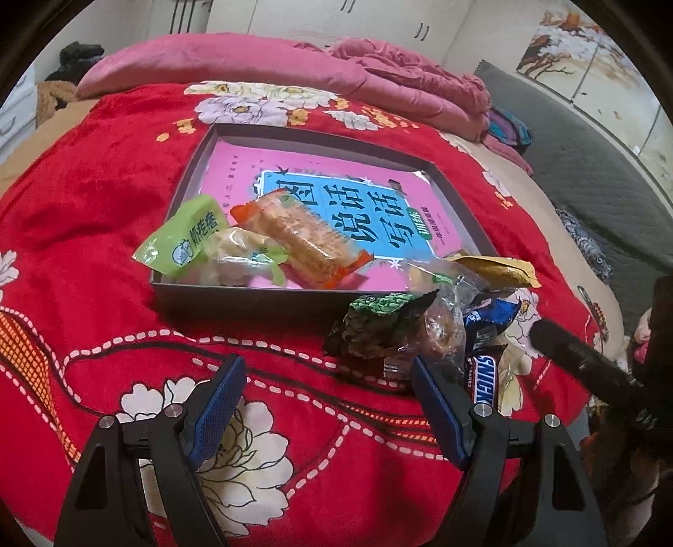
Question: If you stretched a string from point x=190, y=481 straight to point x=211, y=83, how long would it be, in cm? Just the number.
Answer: 59.3

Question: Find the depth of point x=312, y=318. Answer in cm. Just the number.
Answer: 16.7

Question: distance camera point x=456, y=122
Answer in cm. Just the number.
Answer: 72.3

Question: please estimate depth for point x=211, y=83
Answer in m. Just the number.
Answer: 0.357

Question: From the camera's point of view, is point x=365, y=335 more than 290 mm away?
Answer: No

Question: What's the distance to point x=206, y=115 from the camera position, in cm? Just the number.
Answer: 27.4

